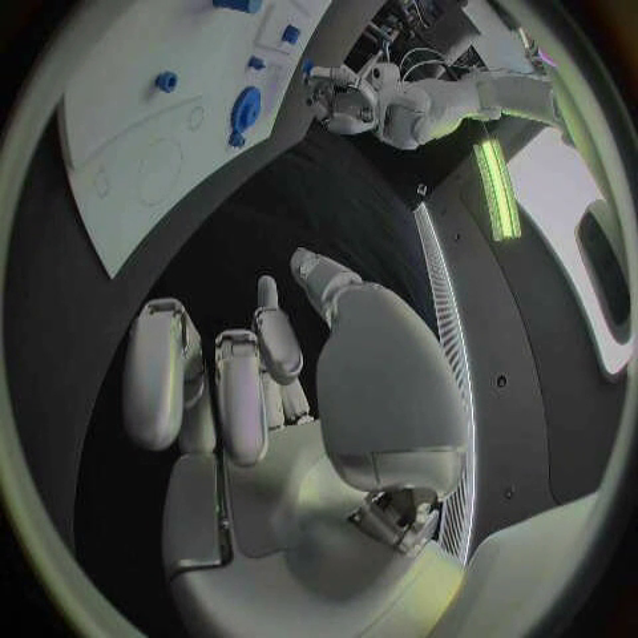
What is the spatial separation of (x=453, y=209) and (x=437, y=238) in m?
0.470

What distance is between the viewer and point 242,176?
34.3 centimetres

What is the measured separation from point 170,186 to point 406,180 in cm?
369.7

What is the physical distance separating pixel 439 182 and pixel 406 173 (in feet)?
2.215

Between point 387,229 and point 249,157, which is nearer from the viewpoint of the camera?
point 249,157

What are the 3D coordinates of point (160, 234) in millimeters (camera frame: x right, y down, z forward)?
(-208, -91, 177)

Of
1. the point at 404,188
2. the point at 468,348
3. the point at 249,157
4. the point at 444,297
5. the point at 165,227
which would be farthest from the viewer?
the point at 404,188

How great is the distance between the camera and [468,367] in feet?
4.431

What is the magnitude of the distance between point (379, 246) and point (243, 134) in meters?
1.552

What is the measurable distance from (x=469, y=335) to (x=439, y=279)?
34.62 inches

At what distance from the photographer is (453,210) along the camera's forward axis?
205.0cm

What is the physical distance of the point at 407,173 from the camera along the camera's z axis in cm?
258.7

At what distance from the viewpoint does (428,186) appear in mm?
2614

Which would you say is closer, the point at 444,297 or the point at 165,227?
the point at 165,227

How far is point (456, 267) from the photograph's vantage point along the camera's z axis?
183.2 cm

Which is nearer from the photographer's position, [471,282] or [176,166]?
[176,166]

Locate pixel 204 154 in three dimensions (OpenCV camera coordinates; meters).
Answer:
(-0.148, -0.176, 0.173)

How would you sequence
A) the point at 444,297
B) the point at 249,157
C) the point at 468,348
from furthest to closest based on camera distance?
the point at 444,297
the point at 468,348
the point at 249,157

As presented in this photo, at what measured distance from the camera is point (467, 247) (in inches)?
67.55

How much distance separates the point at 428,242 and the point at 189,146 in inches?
126.76

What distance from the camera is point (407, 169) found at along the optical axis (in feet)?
8.305

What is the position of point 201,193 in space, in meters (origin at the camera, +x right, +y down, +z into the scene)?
(-0.185, -0.165, 0.231)

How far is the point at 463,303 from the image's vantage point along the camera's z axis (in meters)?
1.622
